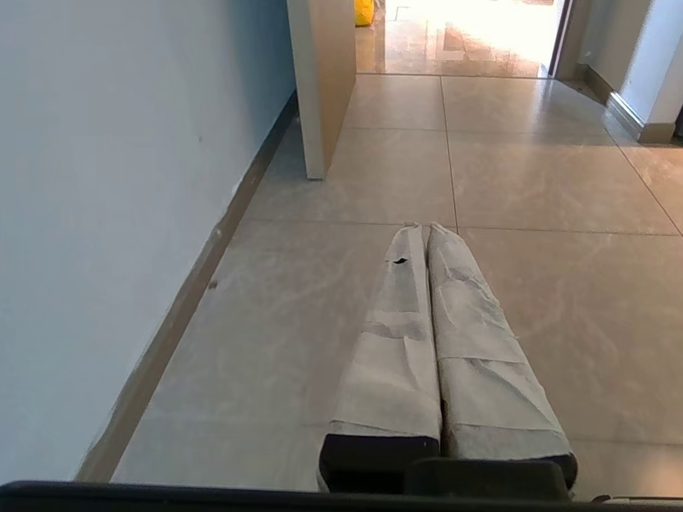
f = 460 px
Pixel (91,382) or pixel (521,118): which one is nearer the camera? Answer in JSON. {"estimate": "pixel (91,382)"}
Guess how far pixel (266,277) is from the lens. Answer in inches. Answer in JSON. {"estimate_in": 45.7}
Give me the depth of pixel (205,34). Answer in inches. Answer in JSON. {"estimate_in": 43.6}
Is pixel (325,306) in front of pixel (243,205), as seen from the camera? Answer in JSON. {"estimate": true}
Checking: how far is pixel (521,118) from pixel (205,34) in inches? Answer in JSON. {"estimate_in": 50.6}
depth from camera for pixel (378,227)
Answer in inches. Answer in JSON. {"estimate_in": 51.3}
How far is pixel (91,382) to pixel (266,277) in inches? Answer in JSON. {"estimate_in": 19.2}
